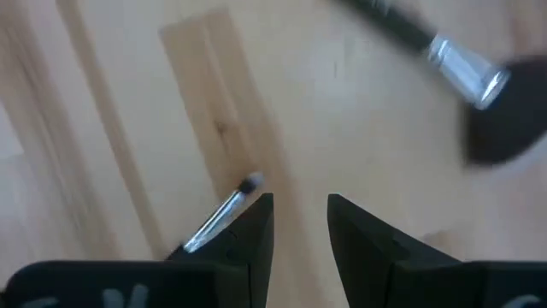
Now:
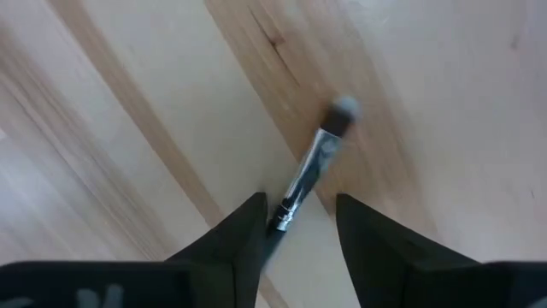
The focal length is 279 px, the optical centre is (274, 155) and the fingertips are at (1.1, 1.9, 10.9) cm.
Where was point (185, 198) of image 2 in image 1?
[138, 223]
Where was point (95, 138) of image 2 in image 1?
[86, 168]
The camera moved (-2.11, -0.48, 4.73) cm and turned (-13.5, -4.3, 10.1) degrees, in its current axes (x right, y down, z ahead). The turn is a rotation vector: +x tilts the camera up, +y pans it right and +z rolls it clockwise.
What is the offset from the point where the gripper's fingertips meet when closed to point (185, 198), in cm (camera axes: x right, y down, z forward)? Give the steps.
Same point in image 1: (138, 223)
Lens distortion: small
Corrected for the turn = (138, 223) rotated by (13.5, 4.3, -10.1) degrees = (175, 175)
Parallax in y = 175 - 198 = -23 px
Pixels from centre = 175 - 155 = 20 px
Depth = (focal length * move down - pixels from centre * move ahead) / parallax = (279 * (-0.48) - 20 * 4.73) / (-23) = (-133.92 - 94.6) / (-23) = -228.52 / (-23) = 9.9 cm
Right of the camera = (x - centre x) * depth / focal length = (185 - 274) * 9.9 / 279 = -3.2 cm
Down from the camera = (y - centre y) * depth / focal length = (198 - 155) * 9.9 / 279 = 1.5 cm
From the fingertips = (right, down, depth) - fingertips = (-3.2, 1.5, 9.9) - (1.1, 1.9, 10.9) = (-4.3, -0.4, -1.0) cm
Between the fingers? maybe
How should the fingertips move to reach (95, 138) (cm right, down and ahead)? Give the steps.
Same point in image 1: (86, 168)
Lens distortion: small
Corrected for the turn = (86, 168) rotated by (13.5, 4.3, -10.1) degrees = (114, 133)
Parallax in x = 114 - 95 = 19 px
Pixels from centre = 114 - 274 = -160 px
Depth = (focal length * move right - pixels from centre * move ahead) / parallax = (279 * (-2.11) - (-160) * 4.73) / 19 = (-588.69 - (-756.8)) / 19 = 168.11 / 19 = 8.8 cm
Right of the camera = (x - centre x) * depth / focal length = (95 - 274) * 8.8 / 279 = -5.6 cm
Down from the camera = (y - centre y) * depth / focal length = (138 - 155) * 8.8 / 279 = -0.5 cm
From the fingertips = (right, down, depth) - fingertips = (-5.6, -0.5, 8.8) - (1.1, 1.9, 10.9) = (-6.7, -2.4, -2.1) cm
Between the fingers? no
